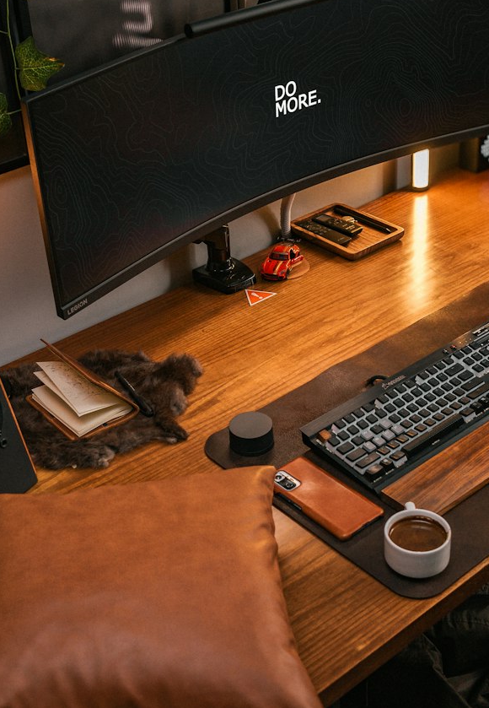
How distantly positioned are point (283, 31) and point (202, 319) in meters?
0.53

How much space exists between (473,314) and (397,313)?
14 centimetres

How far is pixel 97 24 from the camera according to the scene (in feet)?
5.29

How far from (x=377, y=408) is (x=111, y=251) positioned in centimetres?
48

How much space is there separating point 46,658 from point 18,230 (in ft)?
2.95

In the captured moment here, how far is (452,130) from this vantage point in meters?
2.04

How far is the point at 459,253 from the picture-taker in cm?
197

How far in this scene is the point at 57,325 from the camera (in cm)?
182

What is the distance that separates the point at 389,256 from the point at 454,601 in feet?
2.91

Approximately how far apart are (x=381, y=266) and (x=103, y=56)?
2.22ft

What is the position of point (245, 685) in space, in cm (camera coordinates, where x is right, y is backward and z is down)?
(0, -101, 34)

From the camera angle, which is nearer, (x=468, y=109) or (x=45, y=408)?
(x=45, y=408)

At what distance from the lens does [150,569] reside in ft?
3.61

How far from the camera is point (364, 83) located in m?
1.86

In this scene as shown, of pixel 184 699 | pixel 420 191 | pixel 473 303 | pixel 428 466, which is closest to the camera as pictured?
pixel 184 699

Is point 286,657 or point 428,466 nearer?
point 286,657

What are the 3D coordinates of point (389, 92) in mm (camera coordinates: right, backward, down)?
(282, -1908, -510)

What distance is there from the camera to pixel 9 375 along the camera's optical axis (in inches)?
65.4

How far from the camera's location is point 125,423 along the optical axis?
5.09ft

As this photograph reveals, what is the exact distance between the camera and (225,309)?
1.85 metres

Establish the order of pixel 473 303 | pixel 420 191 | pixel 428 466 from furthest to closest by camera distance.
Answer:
pixel 420 191 > pixel 473 303 > pixel 428 466

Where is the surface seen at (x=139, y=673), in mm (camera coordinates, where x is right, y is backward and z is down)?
(-109, -1011, 331)
